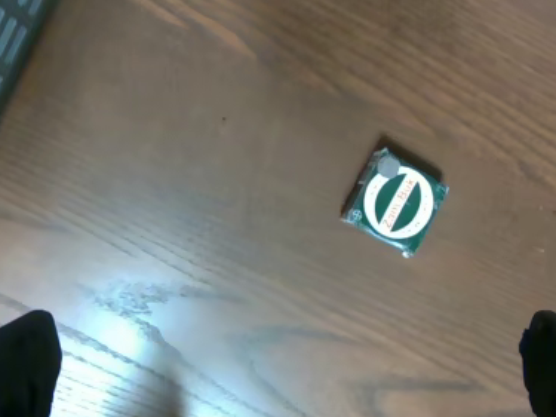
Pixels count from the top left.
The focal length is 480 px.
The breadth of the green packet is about 0.066 m.
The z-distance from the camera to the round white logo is 0.376 m.
